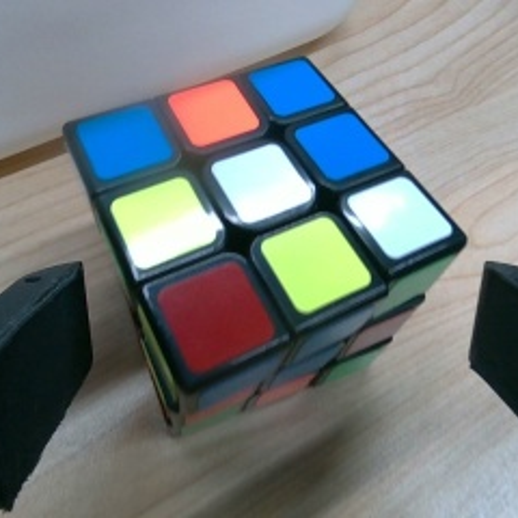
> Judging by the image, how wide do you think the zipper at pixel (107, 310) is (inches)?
No zipper in this image.
> Can I get the width of the cube at pixel (264, 232) (inches)?
~2.2 inches.
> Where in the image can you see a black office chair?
No black office chair in view.
